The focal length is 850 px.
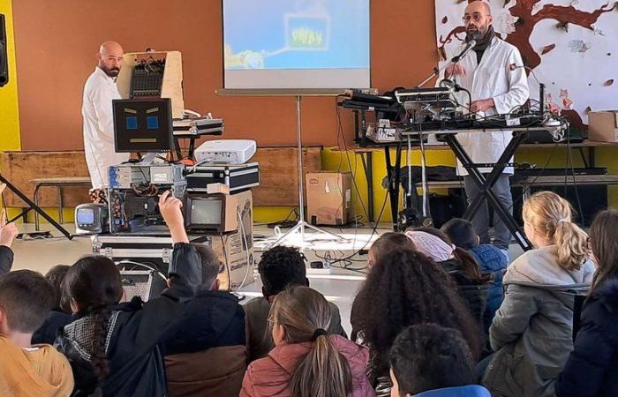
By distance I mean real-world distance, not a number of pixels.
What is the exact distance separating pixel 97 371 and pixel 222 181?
2.85 meters

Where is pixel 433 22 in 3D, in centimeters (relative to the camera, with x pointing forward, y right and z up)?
(815, 119, 169)

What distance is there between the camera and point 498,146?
17.6 ft

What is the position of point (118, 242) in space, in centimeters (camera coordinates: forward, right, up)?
(470, -105, -24)

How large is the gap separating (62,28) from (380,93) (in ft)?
11.4

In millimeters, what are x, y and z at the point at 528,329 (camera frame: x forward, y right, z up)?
(2615, 674, -403)

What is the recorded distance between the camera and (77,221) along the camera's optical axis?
4723 mm

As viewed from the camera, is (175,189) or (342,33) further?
(342,33)

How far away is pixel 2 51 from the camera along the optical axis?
4543mm

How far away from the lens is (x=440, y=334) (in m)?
1.60

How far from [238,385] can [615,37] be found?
242 inches

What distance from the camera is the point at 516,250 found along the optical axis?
20.4 feet

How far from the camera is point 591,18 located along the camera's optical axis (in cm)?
768

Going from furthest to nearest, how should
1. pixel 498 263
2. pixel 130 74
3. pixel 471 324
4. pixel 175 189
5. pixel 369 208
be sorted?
pixel 369 208 → pixel 130 74 → pixel 175 189 → pixel 498 263 → pixel 471 324

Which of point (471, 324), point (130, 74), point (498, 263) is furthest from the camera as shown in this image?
point (130, 74)

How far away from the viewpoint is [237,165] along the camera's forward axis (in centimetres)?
521

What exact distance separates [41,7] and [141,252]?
5.21 metres

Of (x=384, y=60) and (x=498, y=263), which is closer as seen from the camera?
(x=498, y=263)

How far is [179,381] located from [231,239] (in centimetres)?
247

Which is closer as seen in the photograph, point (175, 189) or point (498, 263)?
point (498, 263)

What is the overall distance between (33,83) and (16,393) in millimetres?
7562

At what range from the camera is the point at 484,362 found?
2.77 m

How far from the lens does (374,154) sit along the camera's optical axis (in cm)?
814
